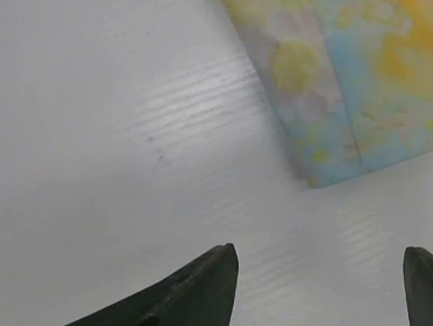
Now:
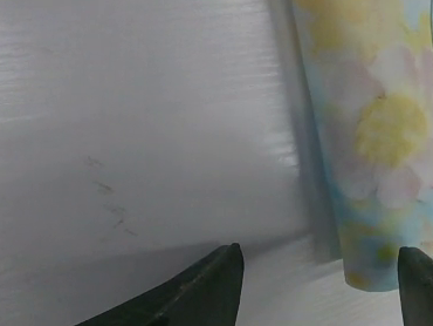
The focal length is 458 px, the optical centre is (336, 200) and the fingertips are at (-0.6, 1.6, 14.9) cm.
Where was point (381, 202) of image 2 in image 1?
[303, 119]
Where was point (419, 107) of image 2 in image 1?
[306, 47]
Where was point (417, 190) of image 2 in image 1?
[325, 105]
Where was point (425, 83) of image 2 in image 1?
[307, 30]
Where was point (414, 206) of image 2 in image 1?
[328, 118]
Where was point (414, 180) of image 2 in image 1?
[320, 98]
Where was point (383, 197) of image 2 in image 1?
[303, 115]
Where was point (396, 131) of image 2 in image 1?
[295, 67]
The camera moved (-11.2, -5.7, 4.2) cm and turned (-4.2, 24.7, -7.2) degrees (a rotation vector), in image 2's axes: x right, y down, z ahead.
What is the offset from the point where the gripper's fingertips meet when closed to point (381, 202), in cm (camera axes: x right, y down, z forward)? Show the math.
Match in image 1: (303, 119)
Lens distortion: small
With the camera's turn undone = (303, 119) rotated by (4.2, -24.7, 7.2) degrees = (97, 52)
Disparity in x = 97 - 381 = -284 px
Pixels from centre = 97 - 336 = -239 px
Depth = (focal length × move right - pixels from centre × move ahead) / disparity = (458 × (-11.2) - (-239) × 4.2) / (-284) = (-5129.6 - (-1003.8)) / (-284) = -4125.8 / (-284) = 14.5 cm
Right of the camera = (x - centre x) × depth / focal length = (381 - 336) × 14.5 / 458 = 1.4 cm
Down from the camera = (y - centre y) × depth / focal length = (202 - 200) × 14.5 / 458 = 0.1 cm
From the fingertips = (right, down, depth) - fingertips = (1.4, 0.1, 14.5) - (-0.6, 1.6, 14.9) = (2.0, -1.5, -0.4) cm
Between the fingers? maybe
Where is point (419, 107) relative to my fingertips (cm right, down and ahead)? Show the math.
Match in image 1: (306, 47)
Lens distortion: small
With the camera's turn undone = (306, 47) rotated by (4.2, -24.7, 7.2) degrees = (111, -31)
Disparity in x = 111 - 419 = -308 px
Pixels from centre = 111 - 336 = -225 px
Depth = (focal length × move right - pixels from centre × move ahead) / disparity = (458 × (-11.2) - (-225) × 4.2) / (-308) = (-5129.6 - (-945)) / (-308) = -4184.6 / (-308) = 13.6 cm
Right of the camera = (x - centre x) × depth / focal length = (419 - 336) × 13.6 / 458 = 2.5 cm
Down from the camera = (y - centre y) × depth / focal length = (107 - 200) × 13.6 / 458 = -2.8 cm
From the fingertips = (right, down, depth) - fingertips = (2.5, -2.8, 13.6) - (-0.6, 1.6, 14.9) = (3.1, -4.4, -1.3) cm
Between the fingers? no
